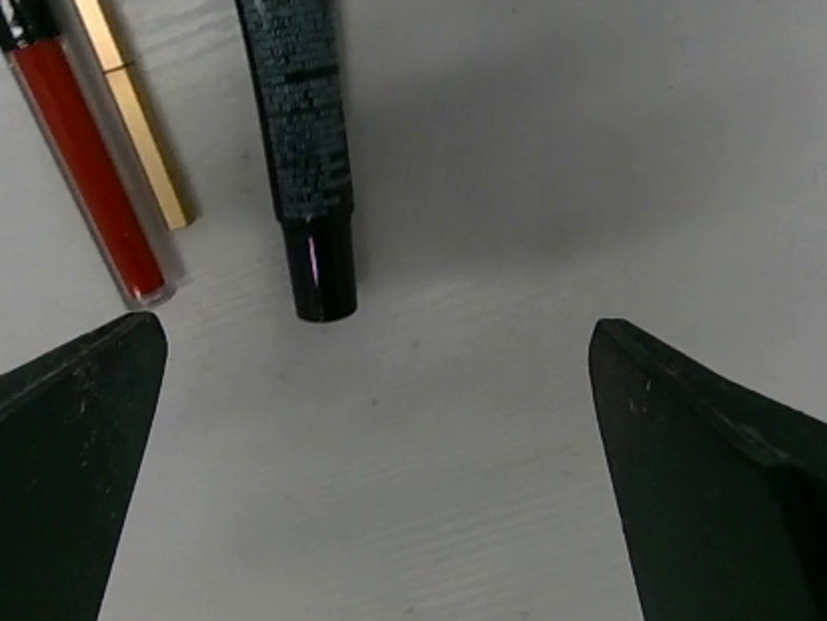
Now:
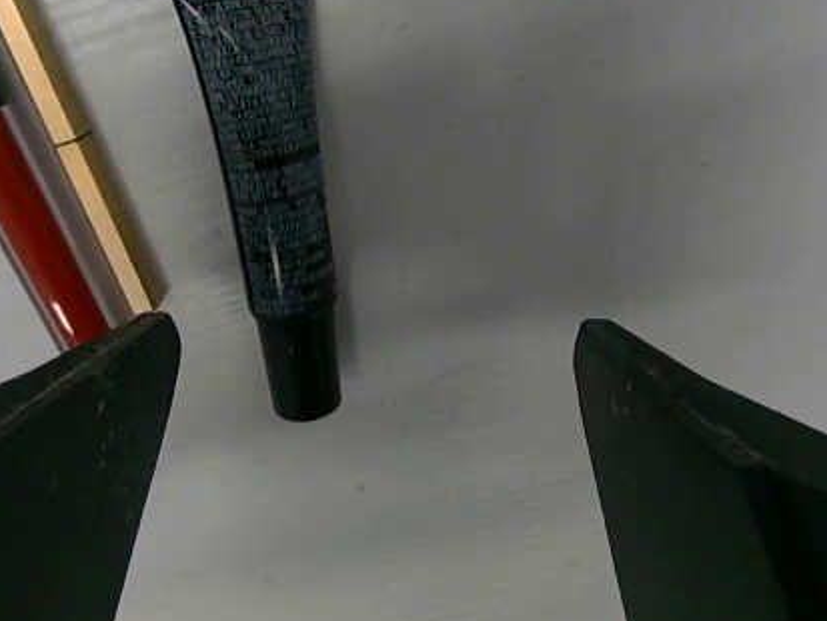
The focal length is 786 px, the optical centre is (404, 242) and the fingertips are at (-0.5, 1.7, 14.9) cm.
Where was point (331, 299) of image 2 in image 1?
[349, 208]
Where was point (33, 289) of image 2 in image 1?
[82, 202]
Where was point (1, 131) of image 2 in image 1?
[58, 57]
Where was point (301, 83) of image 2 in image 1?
[325, 9]
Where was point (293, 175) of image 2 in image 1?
[318, 88]
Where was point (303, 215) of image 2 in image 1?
[326, 126]
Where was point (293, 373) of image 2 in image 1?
[315, 274]
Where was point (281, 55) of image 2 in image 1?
out of view
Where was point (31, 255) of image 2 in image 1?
[81, 172]
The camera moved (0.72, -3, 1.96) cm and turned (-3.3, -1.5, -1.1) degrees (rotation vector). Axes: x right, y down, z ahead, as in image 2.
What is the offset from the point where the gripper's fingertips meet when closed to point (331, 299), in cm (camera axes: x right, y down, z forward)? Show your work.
Match in image 1: (349, 208)
Lens distortion: small
With the camera's turn undone = (349, 208) rotated by (3.3, 1.5, 1.1) degrees = (371, 162)
Disparity in y = 162 - 299 = -137 px
Pixels from centre = 162 - 242 = -80 px
Depth = (focal length × move down - pixels from centre × move ahead) / disparity = (786 × (-3) - (-80) × 1.96) / (-137) = (-2358 - (-156.8)) / (-137) = -2201.2 / (-137) = 16.1 cm
Right of the camera = (x - centre x) × depth / focal length = (331 - 404) × 16.1 / 786 = -1.5 cm
Down from the camera = (y - centre y) × depth / focal length = (299 - 242) × 16.1 / 786 = 1.2 cm
From the fingertips = (right, down, depth) - fingertips = (-1.5, 1.2, 16.1) - (-0.5, 1.7, 14.9) = (-1.0, -0.5, 1.2) cm
Between the fingers? maybe
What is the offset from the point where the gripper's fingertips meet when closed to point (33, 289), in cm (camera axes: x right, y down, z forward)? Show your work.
Match in image 1: (82, 202)
Lens distortion: small
With the camera's turn undone = (82, 202) rotated by (3.3, 1.5, 1.1) degrees = (106, 151)
Disparity in y = 151 - 289 = -138 px
Pixels from centre = 151 - 242 = -91 px
Depth = (focal length × move down - pixels from centre × move ahead) / disparity = (786 × (-3) - (-91) × 1.96) / (-138) = (-2358 - (-178.36)) / (-138) = -2179.64 / (-138) = 15.8 cm
Right of the camera = (x - centre x) × depth / focal length = (33 - 404) × 15.8 / 786 = -7.5 cm
Down from the camera = (y - centre y) × depth / focal length = (289 - 242) × 15.8 / 786 = 0.9 cm
From the fingertips = (right, down, depth) - fingertips = (-7.5, 0.9, 15.8) - (-0.5, 1.7, 14.9) = (-7.0, -0.8, 0.9) cm
Between the fingers? no
